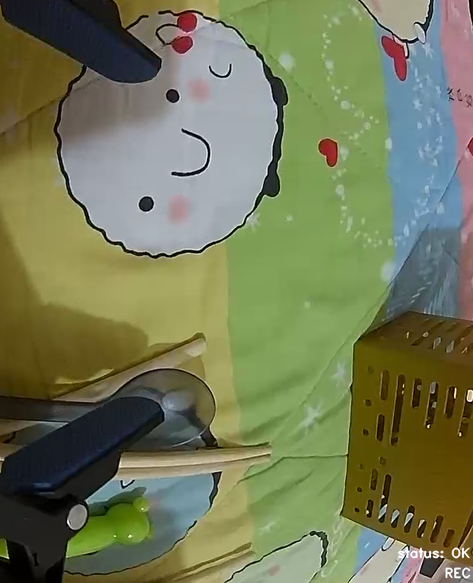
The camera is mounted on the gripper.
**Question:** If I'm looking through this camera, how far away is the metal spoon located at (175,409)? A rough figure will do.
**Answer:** I'd say 0.15 metres.

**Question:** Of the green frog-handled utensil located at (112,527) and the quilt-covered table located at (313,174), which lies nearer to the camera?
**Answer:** I'd say the green frog-handled utensil.

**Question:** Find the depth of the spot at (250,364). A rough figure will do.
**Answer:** Maybe 0.17 metres.

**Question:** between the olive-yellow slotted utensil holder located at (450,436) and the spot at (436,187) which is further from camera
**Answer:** Probably the spot at (436,187).

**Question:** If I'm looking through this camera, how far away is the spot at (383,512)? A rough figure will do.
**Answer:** Looks like 0.22 metres.

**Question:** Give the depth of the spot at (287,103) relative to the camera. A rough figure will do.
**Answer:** Maybe 0.16 metres.

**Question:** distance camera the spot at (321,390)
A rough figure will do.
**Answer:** I'd say 0.20 metres.

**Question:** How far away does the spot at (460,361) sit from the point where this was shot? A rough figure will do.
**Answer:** Somewhere near 0.17 metres.

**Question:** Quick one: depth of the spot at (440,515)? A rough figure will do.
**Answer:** About 0.19 metres.

